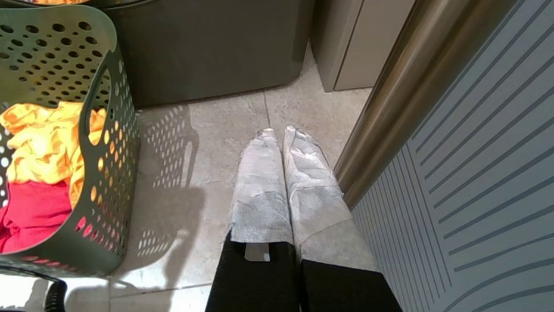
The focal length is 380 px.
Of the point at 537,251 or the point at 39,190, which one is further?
the point at 39,190

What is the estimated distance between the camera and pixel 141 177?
74.8cm

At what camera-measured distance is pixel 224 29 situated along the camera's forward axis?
649mm

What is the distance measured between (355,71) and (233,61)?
10.07 inches

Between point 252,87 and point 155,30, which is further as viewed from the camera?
point 252,87

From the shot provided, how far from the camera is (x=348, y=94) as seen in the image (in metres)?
0.87

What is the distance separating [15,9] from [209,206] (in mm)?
446

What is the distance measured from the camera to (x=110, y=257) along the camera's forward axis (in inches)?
23.05

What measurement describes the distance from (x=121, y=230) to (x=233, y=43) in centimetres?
37.6

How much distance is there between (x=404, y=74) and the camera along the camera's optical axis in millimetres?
274

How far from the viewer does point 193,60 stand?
2.294 ft

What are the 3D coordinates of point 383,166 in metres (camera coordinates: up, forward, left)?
(-0.009, 0.389, -0.104)

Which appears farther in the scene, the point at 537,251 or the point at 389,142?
the point at 389,142

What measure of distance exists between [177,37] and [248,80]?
7.71 inches

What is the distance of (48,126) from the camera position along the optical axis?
60.7cm

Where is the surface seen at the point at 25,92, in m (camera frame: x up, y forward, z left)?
(0.117, 0.672, 0.464)

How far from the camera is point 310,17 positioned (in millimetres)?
705

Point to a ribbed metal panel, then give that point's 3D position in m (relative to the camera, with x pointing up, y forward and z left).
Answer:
(492, 148), at (0.004, 0.225, -0.120)
